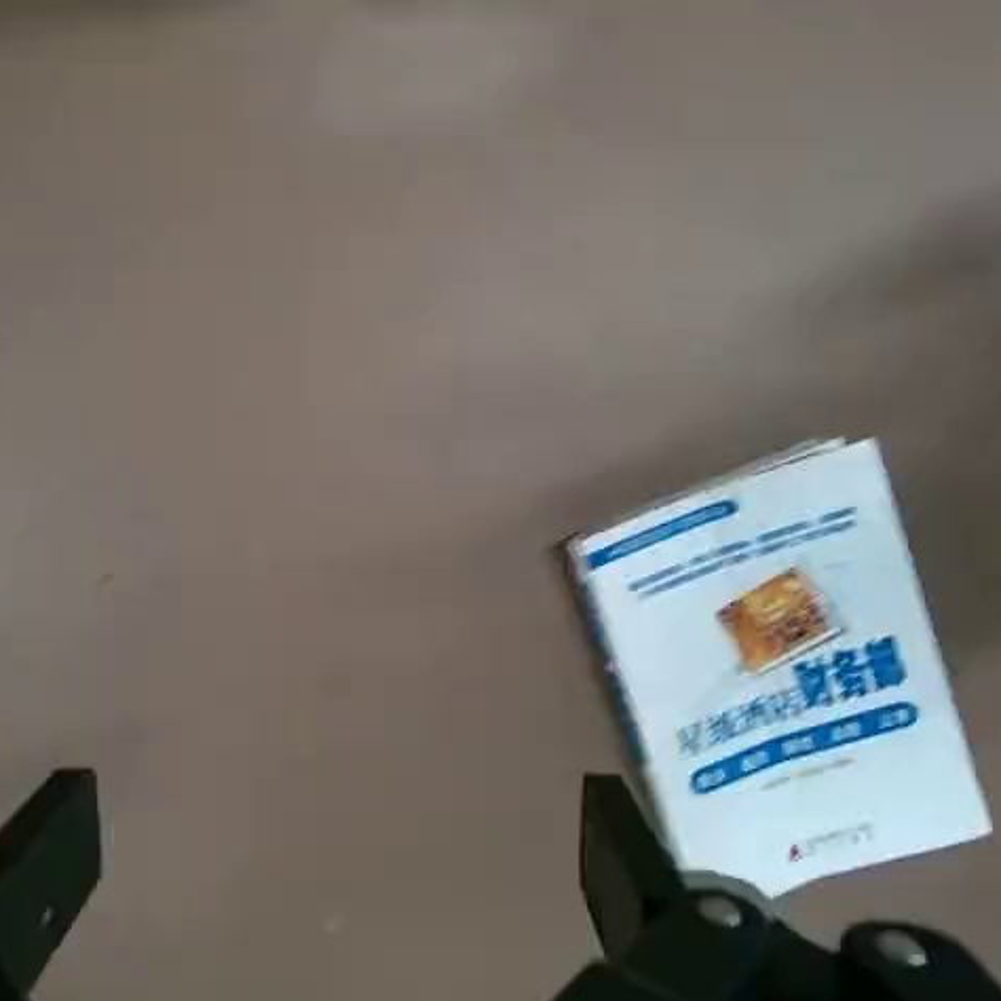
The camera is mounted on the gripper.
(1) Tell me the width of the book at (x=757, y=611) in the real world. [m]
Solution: about 0.175 m
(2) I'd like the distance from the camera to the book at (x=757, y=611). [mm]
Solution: about 442 mm
